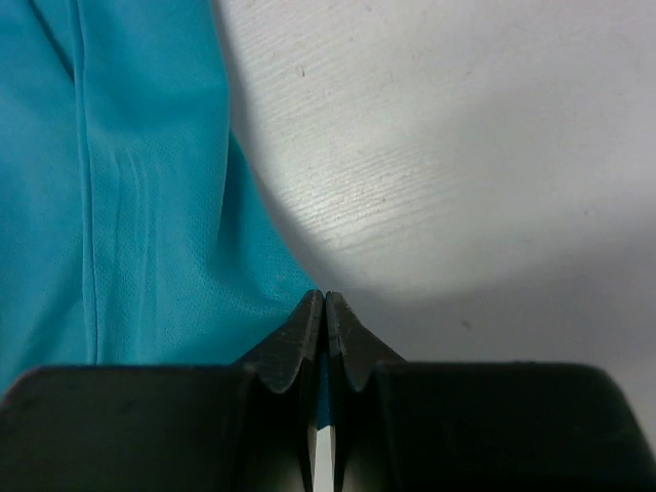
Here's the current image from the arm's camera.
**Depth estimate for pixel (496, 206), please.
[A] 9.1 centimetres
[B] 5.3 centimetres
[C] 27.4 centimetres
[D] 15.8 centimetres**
D

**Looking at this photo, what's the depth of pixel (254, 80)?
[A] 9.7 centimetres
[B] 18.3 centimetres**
B

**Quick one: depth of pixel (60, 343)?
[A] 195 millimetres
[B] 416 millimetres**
A

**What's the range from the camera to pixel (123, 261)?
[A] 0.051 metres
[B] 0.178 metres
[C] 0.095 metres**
B

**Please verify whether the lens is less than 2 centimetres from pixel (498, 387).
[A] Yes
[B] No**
B

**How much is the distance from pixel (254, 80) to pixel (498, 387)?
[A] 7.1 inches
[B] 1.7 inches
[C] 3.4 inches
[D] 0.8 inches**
A

